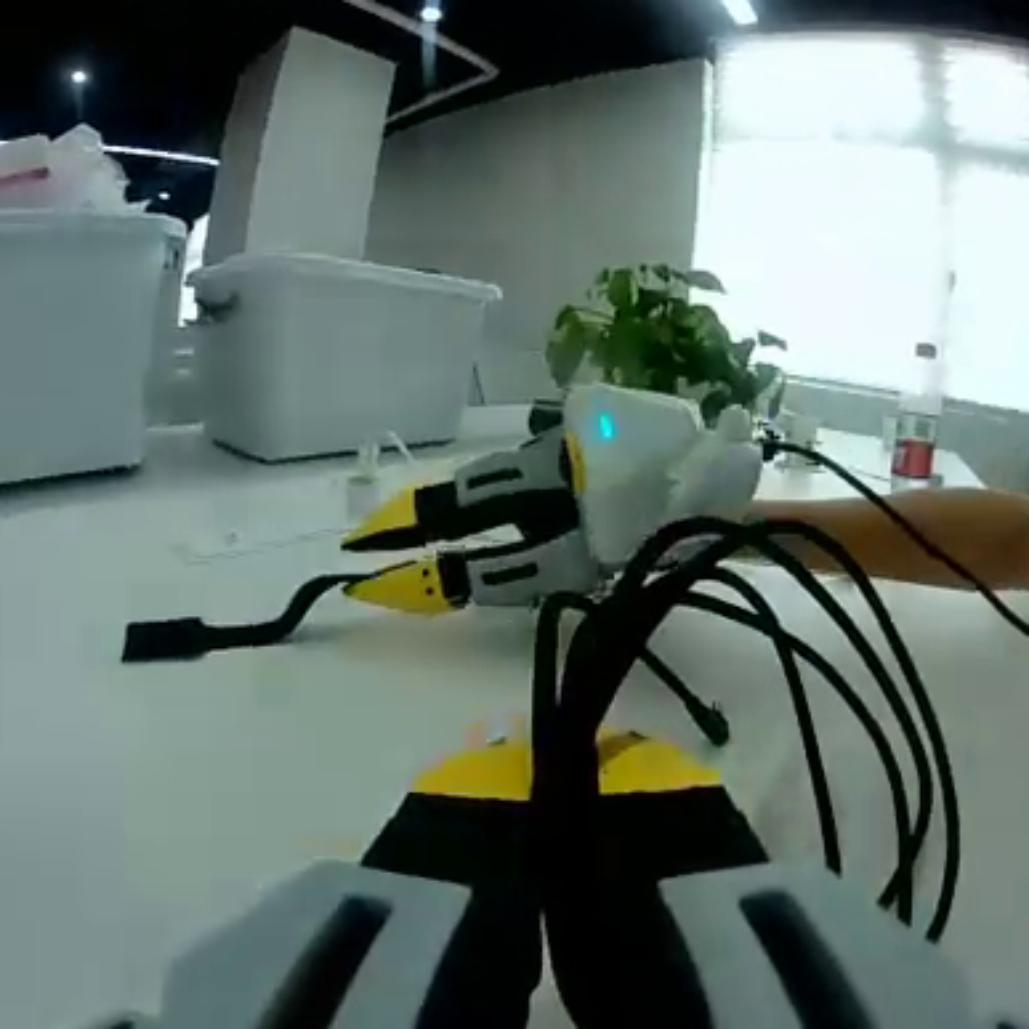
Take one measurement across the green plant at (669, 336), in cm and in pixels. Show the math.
Actual size: about 35.3 cm
Opposite edges: (563, 311), (752, 356)
Size in pixels = sqrt((752 - 563)^2 + (356 - 311)^2) = 194 px
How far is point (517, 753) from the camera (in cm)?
9.2
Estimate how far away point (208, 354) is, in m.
0.618
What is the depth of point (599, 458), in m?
0.211
